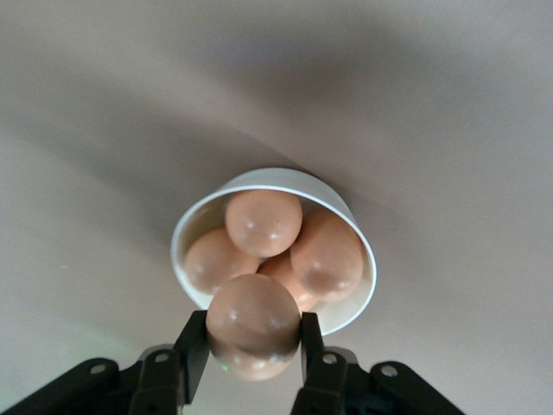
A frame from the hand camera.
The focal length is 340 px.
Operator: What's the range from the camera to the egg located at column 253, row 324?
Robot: ~132 mm.
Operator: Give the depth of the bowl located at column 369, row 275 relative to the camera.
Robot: ~183 mm.
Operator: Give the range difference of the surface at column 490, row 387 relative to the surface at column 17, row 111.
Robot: ~84 mm.
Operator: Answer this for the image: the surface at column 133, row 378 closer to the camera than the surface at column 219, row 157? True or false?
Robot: True.
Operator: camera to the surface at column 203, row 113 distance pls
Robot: ~194 mm.
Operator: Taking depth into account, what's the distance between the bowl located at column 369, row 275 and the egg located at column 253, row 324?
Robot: ~79 mm.
